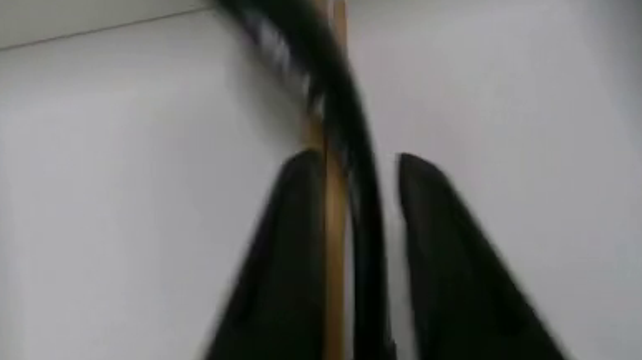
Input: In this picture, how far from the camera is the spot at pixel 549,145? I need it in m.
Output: 0.191
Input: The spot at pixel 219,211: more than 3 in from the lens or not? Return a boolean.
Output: True
